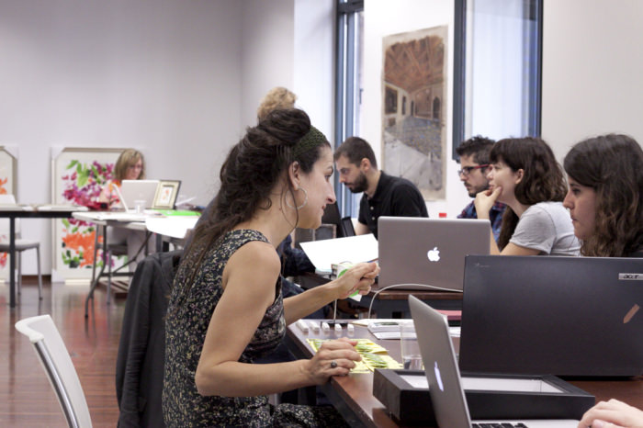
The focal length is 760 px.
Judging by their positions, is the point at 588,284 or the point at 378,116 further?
the point at 378,116

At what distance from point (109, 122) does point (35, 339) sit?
8061 mm

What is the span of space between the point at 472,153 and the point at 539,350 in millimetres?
3276

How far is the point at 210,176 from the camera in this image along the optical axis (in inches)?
373

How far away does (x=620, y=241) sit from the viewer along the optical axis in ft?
6.65

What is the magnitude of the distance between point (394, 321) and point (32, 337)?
3.65 ft

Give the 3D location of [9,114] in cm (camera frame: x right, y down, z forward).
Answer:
(-364, -116, 887)

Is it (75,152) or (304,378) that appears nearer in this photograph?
(304,378)

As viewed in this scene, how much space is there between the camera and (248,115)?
9.30 m

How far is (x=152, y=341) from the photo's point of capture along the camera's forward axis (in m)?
2.24

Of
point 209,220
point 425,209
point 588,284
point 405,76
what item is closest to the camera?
point 588,284

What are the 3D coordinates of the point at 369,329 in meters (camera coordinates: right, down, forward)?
(0.14, 0.34, 2.22)

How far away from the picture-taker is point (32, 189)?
8.95m

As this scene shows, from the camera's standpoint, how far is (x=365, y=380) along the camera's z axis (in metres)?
1.61

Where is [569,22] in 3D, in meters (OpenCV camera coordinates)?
(1.36, -1.05, 4.19)

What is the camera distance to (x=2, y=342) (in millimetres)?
5531

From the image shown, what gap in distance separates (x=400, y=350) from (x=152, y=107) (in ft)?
25.9

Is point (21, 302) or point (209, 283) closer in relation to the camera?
point (209, 283)

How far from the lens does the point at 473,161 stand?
469cm

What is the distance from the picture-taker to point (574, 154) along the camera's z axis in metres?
2.14

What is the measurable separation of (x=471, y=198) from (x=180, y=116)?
5059mm

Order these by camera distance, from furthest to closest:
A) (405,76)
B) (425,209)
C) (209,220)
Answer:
(405,76) > (425,209) > (209,220)

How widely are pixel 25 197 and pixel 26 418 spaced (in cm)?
565
